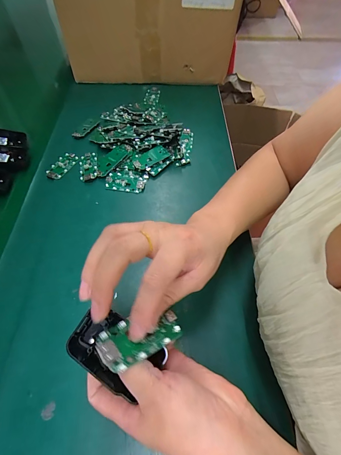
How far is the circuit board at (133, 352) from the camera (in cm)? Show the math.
Opposite edges: (100, 359), (176, 316)
Real span ≈ 6.3 cm
Apparent span = √((176 - 100)² + (359 - 316)²) = 87 px
Focal length ≈ 250 px
Depth = focal length · real span / apparent span = 250 · 6.3 / 87 = 18.1 cm
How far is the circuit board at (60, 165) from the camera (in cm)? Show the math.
Opposite edges: (74, 153), (49, 179)
Real span ≈ 6.2 cm
Apparent span = √((74 - 49)² + (179 - 153)²) = 36 px
Depth = focal length · real span / apparent span = 250 · 6.2 / 36 = 43.1 cm
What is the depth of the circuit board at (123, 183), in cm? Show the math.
Opposite edges: (105, 178), (146, 183)
Real span ≈ 6.7 cm
Apparent span = √((146 - 105)² + (183 - 178)²) = 41 px
Depth = focal length · real span / apparent span = 250 · 6.7 / 41 = 40.9 cm
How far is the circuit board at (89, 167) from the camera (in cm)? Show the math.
Opposite edges: (87, 153), (90, 181)
Real span ≈ 4.9 cm
Apparent span = √((90 - 87)² + (181 - 153)²) = 28 px
Depth = focal length · real span / apparent span = 250 · 4.9 / 28 = 43.8 cm
